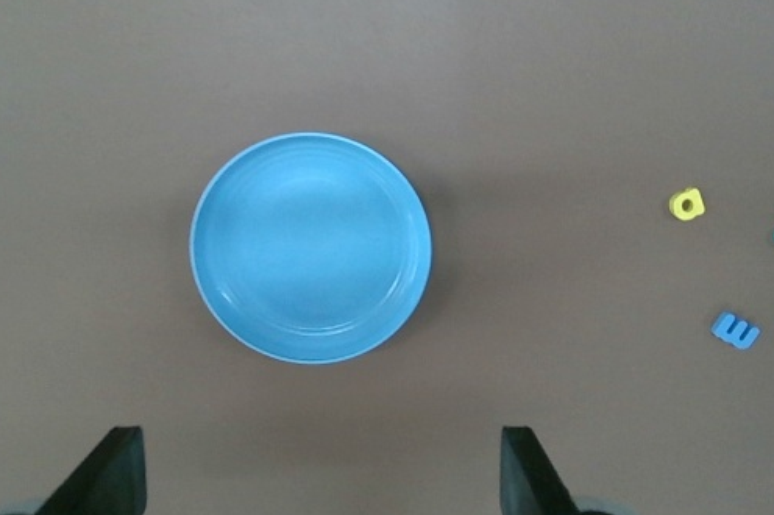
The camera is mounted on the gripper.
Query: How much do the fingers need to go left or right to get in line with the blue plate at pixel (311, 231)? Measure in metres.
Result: 0.033 left
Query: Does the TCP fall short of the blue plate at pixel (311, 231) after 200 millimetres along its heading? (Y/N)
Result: Y
